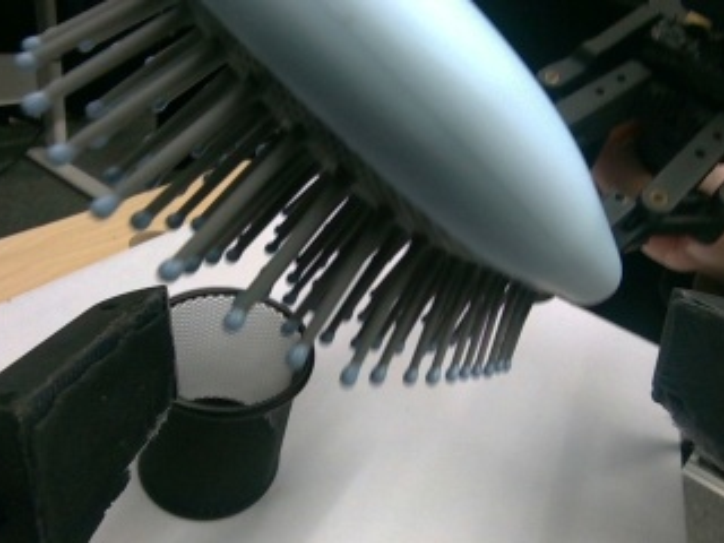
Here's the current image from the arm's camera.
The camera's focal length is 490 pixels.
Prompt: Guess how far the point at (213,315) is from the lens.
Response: Maybe 0.290 m.

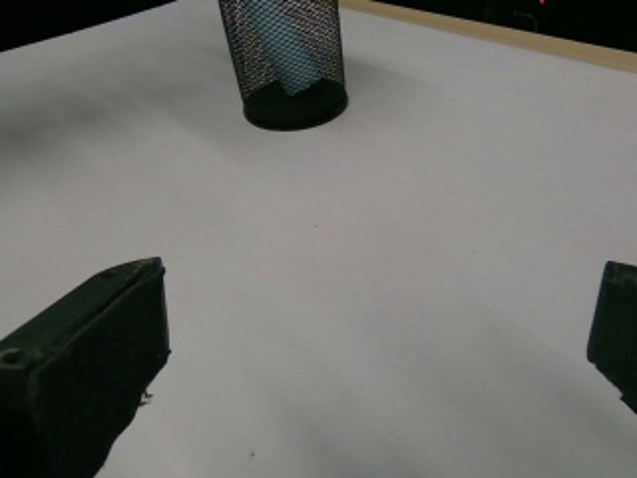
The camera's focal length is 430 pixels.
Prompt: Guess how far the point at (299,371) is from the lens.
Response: Maybe 0.177 m.

